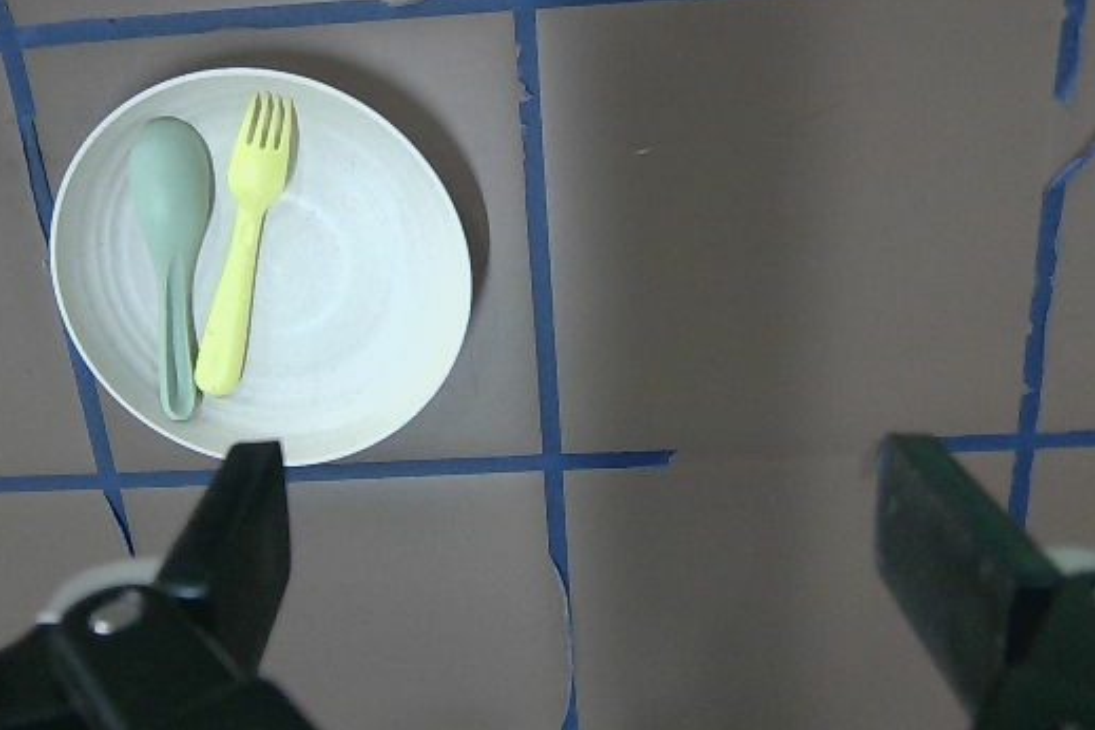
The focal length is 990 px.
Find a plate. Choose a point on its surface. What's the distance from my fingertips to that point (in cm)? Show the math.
Where the fingertips would meet: pixel (579, 462), depth ≈ 15.9 cm
Plate: pixel (355, 290), depth ≈ 48.5 cm
Forward = object depth - fingertip depth = 48.5 - 15.9 = 32.6 cm
Right of the fingertips ≈ -8.7 cm
Down from the fingertips ≈ -0.5 cm
Total distance = √(forward² + right² + down²) = √(32.6² + (-8.7)² + (-0.5)²) = 33.7 cm
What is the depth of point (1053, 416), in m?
0.49
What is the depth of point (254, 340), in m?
0.49
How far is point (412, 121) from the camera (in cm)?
46.0
